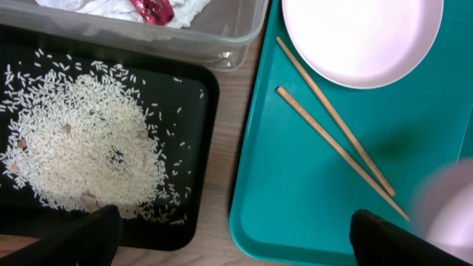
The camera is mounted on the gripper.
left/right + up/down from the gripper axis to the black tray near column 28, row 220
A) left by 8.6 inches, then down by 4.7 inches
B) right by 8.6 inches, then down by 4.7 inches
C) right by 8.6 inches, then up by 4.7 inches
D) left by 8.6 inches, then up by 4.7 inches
A

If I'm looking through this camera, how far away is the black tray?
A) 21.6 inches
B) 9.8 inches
B

